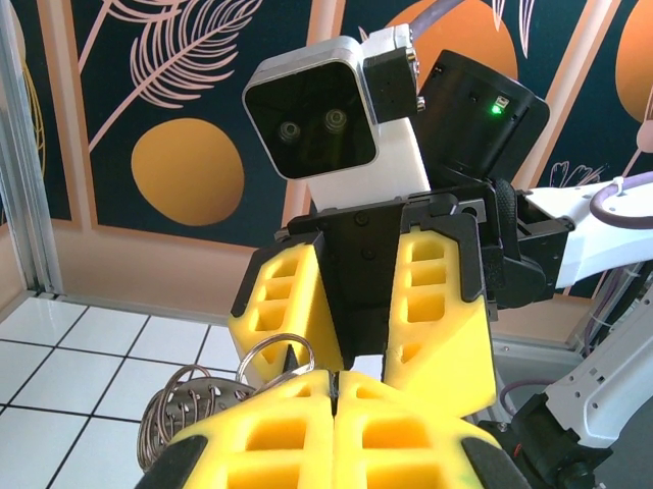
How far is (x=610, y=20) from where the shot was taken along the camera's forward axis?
0.53m

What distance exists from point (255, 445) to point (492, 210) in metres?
0.14

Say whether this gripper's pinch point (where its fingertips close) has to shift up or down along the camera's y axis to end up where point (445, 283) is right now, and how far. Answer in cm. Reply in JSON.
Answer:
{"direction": "up", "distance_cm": 2.3}

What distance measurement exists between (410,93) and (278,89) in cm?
4.7

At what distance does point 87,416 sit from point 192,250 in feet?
0.97

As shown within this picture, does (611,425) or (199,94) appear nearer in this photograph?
(611,425)

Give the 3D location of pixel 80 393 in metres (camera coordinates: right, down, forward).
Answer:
(-0.320, 0.193, 0.524)

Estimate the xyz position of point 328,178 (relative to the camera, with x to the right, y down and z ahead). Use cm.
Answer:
(0.1, -2.9, 17.1)

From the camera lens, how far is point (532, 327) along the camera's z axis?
0.78 metres

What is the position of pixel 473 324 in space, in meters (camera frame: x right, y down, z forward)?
(0.040, 0.021, 0.107)

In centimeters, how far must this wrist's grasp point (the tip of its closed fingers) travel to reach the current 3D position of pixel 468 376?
4.0

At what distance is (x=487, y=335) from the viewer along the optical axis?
110 millimetres

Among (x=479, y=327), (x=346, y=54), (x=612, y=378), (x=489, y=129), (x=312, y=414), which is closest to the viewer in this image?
(x=312, y=414)

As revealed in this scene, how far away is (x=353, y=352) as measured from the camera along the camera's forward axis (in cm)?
18.4

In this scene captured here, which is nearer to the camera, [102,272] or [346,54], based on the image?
[346,54]

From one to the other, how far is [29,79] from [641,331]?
807 millimetres

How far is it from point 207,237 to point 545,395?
543 mm

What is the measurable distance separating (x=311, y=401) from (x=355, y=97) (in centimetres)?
10.6

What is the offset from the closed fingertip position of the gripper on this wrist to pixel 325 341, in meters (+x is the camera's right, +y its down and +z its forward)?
(-0.001, 0.001, 0.055)

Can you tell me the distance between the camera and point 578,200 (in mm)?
282

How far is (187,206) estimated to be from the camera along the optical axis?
2.180ft

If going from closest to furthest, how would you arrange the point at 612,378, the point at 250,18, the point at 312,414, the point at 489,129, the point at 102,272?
1. the point at 312,414
2. the point at 489,129
3. the point at 612,378
4. the point at 250,18
5. the point at 102,272

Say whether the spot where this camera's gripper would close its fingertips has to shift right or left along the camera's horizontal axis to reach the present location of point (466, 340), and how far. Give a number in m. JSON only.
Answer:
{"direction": "right", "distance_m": 0.036}

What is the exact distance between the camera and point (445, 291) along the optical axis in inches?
4.53

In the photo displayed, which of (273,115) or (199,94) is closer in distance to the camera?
(273,115)

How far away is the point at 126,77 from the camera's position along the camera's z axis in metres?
0.56

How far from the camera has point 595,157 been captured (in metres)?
0.62
